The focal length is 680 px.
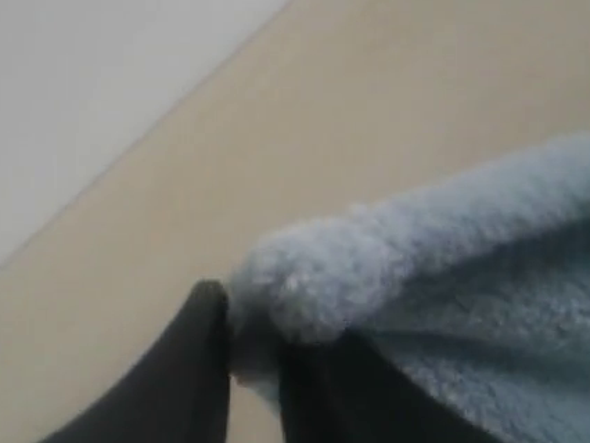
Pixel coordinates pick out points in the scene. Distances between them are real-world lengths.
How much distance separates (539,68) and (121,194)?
11.63 inches

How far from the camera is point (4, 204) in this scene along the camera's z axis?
48.7 centimetres

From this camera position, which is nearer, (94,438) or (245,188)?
(94,438)

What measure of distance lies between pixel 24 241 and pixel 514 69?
0.39 m

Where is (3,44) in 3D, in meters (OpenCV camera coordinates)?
(-0.171, -0.103, 0.388)

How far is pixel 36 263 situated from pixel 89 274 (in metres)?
0.08

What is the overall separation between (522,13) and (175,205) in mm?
233

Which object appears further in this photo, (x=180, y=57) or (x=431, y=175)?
(x=180, y=57)

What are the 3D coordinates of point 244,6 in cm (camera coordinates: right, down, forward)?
(-3.2, -13.8, 42.8)

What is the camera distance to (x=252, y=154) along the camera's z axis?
409 mm

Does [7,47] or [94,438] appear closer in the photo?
[94,438]

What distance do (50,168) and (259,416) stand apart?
0.25 meters

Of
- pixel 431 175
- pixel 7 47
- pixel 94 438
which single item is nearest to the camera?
pixel 94 438

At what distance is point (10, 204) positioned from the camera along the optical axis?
1.605 ft

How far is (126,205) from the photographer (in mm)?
472

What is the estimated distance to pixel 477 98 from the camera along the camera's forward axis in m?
0.32

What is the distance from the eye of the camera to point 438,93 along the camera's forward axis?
1.106 ft

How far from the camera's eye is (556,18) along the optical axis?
31.2 centimetres

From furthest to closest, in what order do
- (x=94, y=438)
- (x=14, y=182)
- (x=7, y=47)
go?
(x=14, y=182) → (x=7, y=47) → (x=94, y=438)

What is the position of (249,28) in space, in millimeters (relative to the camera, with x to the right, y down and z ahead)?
(-30, -128, 444)

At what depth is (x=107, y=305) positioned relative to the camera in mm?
440

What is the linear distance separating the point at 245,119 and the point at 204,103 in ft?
0.17

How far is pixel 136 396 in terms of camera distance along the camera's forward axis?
3.06 inches
